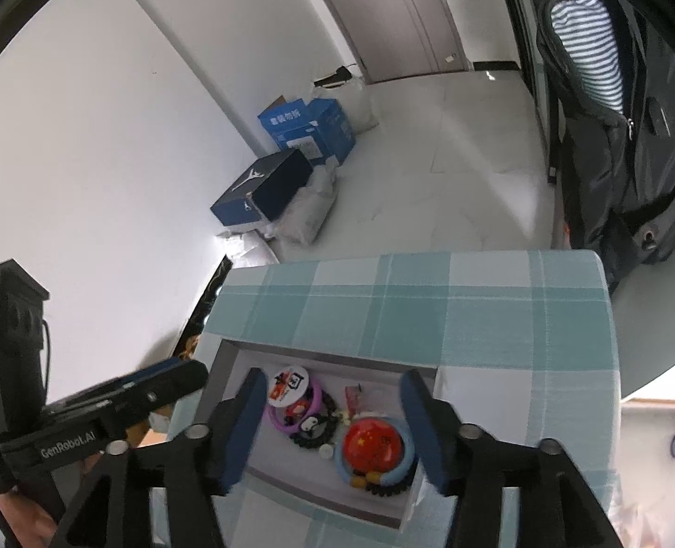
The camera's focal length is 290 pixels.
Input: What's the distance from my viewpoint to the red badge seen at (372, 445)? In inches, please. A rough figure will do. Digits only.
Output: 7
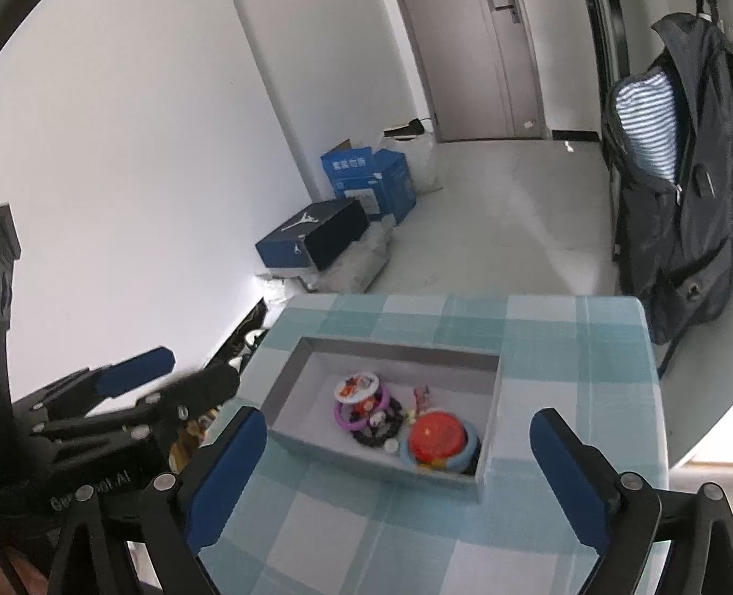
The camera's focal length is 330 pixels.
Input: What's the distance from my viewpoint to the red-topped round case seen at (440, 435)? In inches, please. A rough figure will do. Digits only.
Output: 9
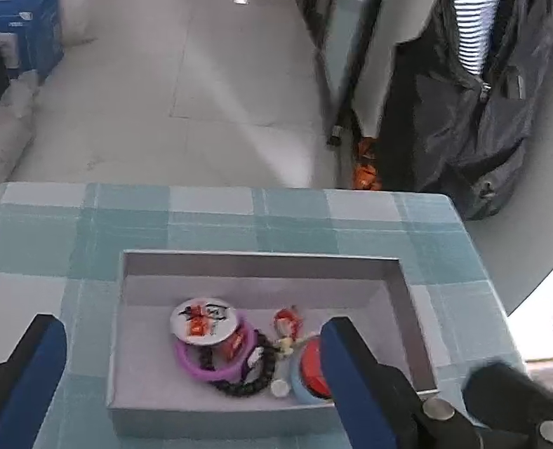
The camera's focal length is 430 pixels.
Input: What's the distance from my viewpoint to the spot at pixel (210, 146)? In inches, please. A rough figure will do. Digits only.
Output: 44
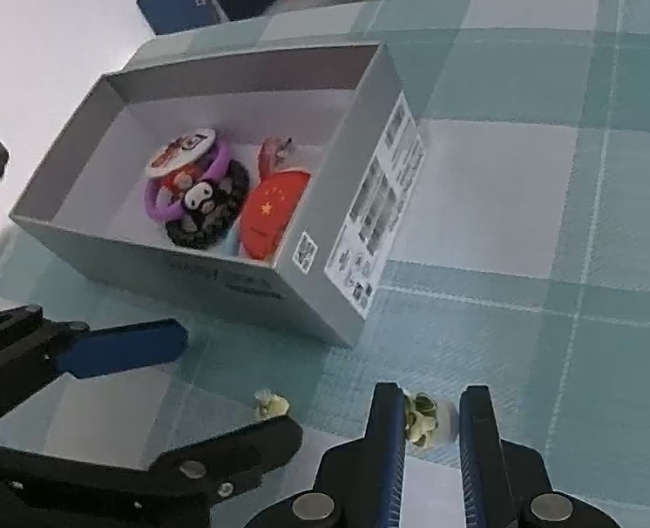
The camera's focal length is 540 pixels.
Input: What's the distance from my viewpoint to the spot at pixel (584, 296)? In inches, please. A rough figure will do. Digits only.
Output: 7
